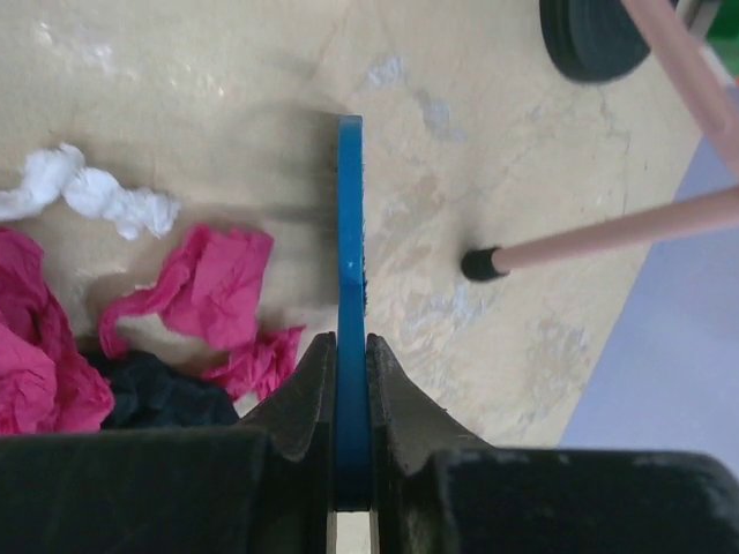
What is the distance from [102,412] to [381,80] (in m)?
0.17

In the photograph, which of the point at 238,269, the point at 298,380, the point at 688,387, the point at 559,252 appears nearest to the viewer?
the point at 298,380

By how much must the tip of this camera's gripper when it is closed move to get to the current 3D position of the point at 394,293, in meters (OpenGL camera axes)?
(0.019, 0.019, -0.125)

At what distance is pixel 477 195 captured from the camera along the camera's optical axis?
0.918ft

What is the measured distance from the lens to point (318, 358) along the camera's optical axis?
0.12 meters

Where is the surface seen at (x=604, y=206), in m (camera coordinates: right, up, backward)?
(0.169, 0.051, -0.364)

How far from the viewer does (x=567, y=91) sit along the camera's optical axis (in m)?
0.29

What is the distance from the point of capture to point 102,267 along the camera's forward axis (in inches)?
7.02

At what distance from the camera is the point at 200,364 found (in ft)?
0.71

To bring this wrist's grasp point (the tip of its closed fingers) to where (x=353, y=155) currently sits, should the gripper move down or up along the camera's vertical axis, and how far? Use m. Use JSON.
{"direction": "up", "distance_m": 0.068}

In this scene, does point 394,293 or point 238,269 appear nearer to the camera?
point 238,269

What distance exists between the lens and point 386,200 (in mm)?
244

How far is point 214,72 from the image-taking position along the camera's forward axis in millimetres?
175

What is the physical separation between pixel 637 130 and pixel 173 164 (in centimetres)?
31.4

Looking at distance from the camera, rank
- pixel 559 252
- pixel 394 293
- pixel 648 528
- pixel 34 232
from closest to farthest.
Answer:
pixel 648 528
pixel 34 232
pixel 559 252
pixel 394 293

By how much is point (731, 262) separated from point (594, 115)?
19.4cm

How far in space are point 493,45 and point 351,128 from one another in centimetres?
11.7

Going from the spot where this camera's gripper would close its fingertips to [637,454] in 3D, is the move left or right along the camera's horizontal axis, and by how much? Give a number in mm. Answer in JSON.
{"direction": "right", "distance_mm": 24}

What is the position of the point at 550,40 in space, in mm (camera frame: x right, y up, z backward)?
(93, 122, -262)

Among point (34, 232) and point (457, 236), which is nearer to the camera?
point (34, 232)

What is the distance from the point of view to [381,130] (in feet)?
0.74

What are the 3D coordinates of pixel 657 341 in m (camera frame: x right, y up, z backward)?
(0.250, -0.056, -0.438)

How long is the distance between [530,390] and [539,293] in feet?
0.32

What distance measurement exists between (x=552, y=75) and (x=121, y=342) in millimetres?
254

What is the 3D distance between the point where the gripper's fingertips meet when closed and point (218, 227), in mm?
89

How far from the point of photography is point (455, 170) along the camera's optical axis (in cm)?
26.3

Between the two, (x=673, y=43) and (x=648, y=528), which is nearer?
(x=648, y=528)
